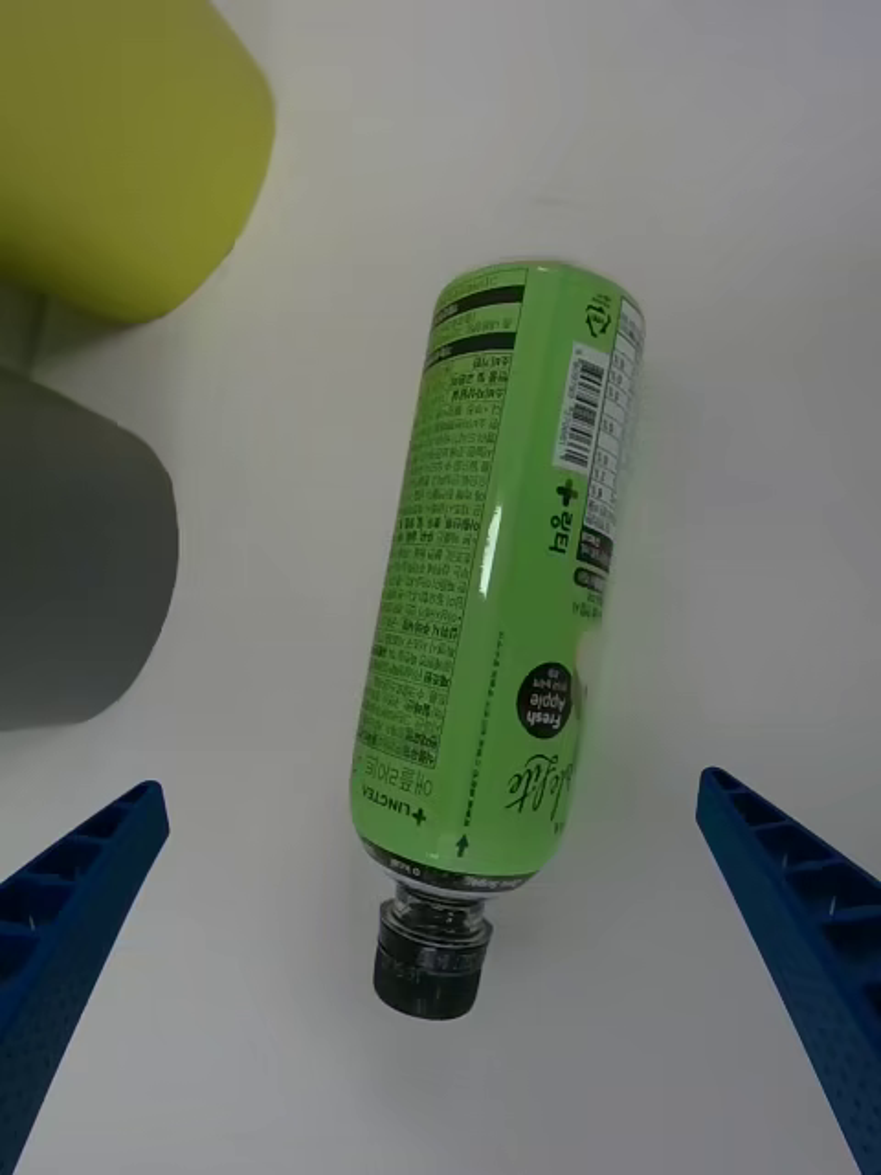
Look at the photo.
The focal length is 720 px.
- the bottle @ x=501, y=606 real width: 59 mm
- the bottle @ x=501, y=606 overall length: 204 mm
